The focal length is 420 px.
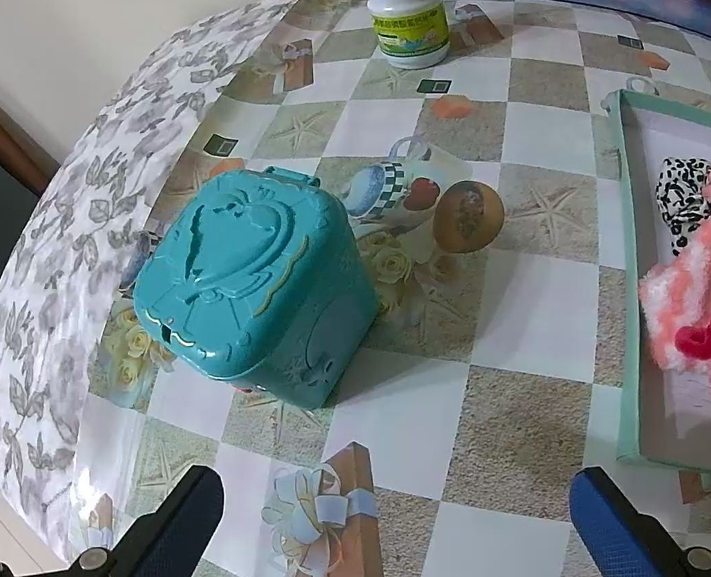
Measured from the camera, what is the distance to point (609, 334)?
0.592ft

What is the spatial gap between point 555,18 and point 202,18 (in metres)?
0.552

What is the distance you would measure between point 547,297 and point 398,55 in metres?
0.236

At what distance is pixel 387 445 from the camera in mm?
187

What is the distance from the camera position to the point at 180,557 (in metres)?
0.076

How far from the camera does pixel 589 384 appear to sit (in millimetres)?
173

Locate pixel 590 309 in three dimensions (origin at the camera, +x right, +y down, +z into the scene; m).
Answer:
(0.119, 0.008, 0.189)

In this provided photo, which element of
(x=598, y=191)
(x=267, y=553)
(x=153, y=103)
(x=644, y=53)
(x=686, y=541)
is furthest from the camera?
(x=153, y=103)

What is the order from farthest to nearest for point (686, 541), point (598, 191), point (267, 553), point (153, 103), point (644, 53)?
point (153, 103)
point (644, 53)
point (598, 191)
point (267, 553)
point (686, 541)

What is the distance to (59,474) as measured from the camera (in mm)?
238

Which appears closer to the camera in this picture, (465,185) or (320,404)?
(320,404)

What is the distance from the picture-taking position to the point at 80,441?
238mm

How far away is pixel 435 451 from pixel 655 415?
0.109 meters

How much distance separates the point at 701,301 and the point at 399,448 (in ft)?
0.511

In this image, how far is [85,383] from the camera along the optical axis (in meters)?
0.266

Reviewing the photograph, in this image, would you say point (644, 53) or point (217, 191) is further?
point (644, 53)

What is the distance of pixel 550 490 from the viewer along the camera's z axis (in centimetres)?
15.5

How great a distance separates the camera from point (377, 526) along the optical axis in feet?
0.554

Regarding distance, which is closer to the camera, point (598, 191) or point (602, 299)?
point (602, 299)

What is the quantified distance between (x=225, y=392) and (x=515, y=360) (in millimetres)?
159

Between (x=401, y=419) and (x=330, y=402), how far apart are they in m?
0.038

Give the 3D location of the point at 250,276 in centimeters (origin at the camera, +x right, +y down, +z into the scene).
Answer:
(-3.6, -0.5, 14.2)

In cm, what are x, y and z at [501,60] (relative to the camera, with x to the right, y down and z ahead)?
(11.5, -19.7, 30.1)
